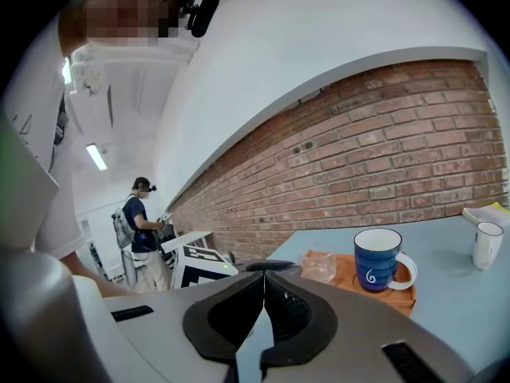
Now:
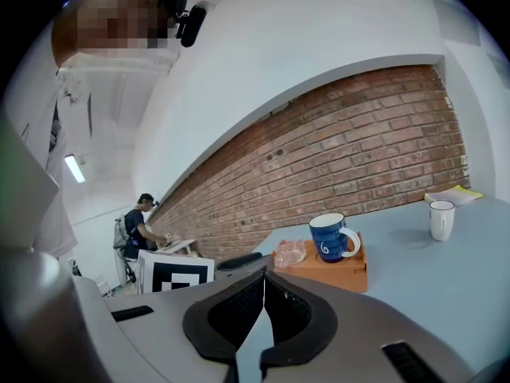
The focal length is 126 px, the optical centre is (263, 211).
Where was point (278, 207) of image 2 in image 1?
[303, 207]
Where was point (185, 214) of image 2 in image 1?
[203, 206]
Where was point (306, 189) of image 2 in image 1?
[336, 190]
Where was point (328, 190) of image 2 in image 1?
[362, 193]
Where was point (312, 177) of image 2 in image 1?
[344, 176]
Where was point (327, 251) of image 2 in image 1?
[373, 280]
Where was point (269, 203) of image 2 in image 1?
[293, 201]
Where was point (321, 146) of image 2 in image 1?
[357, 141]
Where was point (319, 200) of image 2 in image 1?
[351, 204]
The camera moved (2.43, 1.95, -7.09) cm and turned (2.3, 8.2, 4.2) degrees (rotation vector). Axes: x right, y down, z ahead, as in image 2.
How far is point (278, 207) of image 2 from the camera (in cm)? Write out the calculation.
In image 1: (303, 207)
Lens distortion: small
Corrected for the turn = (303, 207) rotated by (-2.3, -8.2, -4.2) degrees = (284, 210)
Disparity in x = 284 − 278 = 6 px, too small to triangulate
Estimated depth ≈ 77.3 cm
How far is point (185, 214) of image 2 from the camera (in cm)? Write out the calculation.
In image 1: (203, 206)
Lens distortion: too large to triangulate
Estimated depth ≈ 145.4 cm
